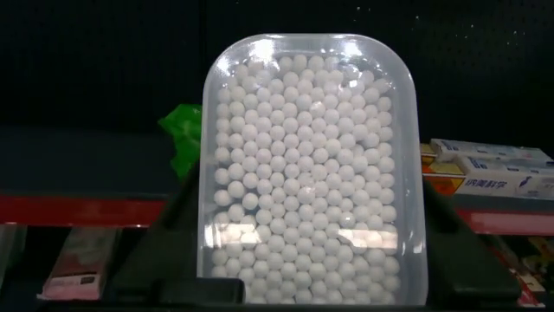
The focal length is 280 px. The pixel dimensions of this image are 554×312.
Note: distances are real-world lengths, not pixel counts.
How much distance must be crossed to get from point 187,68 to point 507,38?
674mm

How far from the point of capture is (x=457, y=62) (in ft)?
2.027

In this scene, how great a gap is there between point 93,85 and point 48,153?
0.224m

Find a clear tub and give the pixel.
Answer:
(312, 113)

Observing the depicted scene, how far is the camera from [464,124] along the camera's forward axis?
2.345 feet

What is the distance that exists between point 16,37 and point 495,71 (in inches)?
38.86

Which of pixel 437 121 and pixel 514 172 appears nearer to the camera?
pixel 514 172

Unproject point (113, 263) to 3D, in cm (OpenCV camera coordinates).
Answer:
(-38.9, 26.6, 71.4)

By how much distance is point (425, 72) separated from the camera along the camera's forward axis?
627mm

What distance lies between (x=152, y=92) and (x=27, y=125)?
218 millimetres

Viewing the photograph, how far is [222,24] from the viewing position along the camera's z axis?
1.779 ft

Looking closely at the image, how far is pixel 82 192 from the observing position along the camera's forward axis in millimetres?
377

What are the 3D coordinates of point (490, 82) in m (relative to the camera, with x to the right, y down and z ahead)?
(0.511, -0.172, 0.652)

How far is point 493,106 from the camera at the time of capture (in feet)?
2.261

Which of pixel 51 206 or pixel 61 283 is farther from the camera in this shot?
pixel 61 283

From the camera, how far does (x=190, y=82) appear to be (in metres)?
0.602

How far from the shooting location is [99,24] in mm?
528

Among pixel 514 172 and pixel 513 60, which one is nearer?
pixel 514 172
